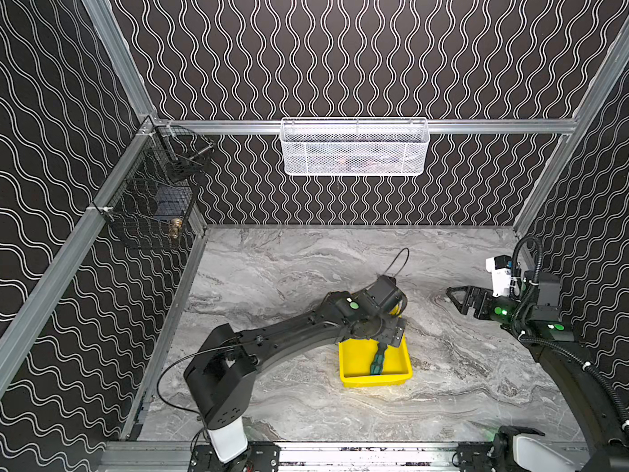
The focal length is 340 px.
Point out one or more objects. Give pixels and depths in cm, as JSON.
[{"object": "aluminium base rail", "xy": [134, 465], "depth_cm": 77.3}, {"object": "aluminium back crossbar", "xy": [160, 125], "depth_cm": 92.8}, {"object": "aluminium corner frame post", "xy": [567, 145], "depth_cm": 97.6}, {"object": "brass item in wire basket", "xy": [175, 223], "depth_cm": 82.9}, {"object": "aluminium left frame rail", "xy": [9, 338], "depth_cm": 53.0}]
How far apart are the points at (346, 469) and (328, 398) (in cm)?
16.0
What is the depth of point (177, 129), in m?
0.933
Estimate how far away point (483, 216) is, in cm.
123.5
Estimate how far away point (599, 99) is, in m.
0.872
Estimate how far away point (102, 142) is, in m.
0.768
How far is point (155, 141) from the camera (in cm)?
92.1
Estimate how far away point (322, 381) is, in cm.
88.3
